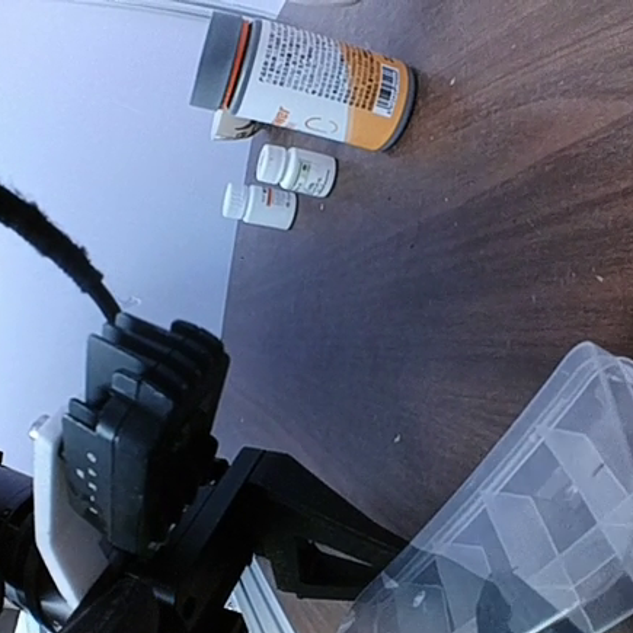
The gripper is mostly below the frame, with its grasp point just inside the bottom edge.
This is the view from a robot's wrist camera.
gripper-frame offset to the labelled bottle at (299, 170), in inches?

0.3in to the left; 2.6in up; 10.7in forward.

